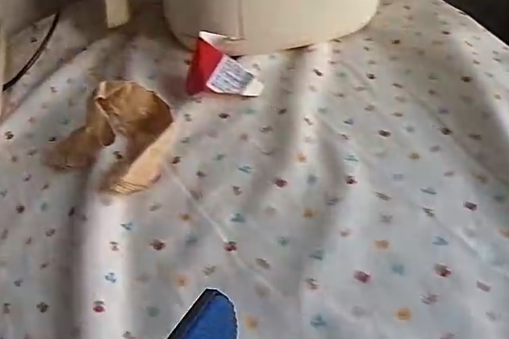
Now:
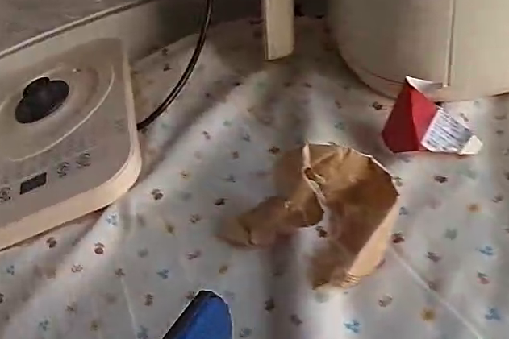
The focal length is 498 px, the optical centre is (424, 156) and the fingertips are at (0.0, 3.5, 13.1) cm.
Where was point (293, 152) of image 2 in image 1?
[95, 88]
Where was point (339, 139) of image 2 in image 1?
[149, 87]
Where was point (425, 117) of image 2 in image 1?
[211, 64]
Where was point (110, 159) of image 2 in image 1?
out of view
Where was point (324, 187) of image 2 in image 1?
[118, 116]
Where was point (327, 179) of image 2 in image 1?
[119, 109]
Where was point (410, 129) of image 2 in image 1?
[198, 74]
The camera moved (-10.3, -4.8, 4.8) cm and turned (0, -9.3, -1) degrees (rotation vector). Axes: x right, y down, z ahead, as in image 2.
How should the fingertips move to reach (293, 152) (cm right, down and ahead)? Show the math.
Same point in image 1: (95, 88)
Lens distortion: too large to triangulate
Depth ~ 27.0 cm
Right of the camera ~ -7.3 cm
Down from the camera ~ -0.2 cm
From the fingertips = (right, down, depth) - fingertips = (-7.3, -0.2, 27.0) - (0.0, 3.5, 13.1) = (-7.3, -3.7, 13.9) cm
Between the fingers? no
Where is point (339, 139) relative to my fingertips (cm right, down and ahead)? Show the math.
Same point in image 1: (149, 87)
Lens distortion: too large to triangulate
Depth ~ 34.5 cm
Right of the camera = (x - centre x) * depth / focal length = (339 - 424) * 34.5 / 498 = -5.9 cm
Down from the camera = (y - centre y) * depth / focal length = (139 - 156) * 34.5 / 498 = -1.2 cm
From the fingertips = (right, down, depth) - fingertips = (-5.9, -1.2, 34.5) - (0.0, 3.5, 13.1) = (-5.9, -4.7, 21.4) cm
Between the fingers? no
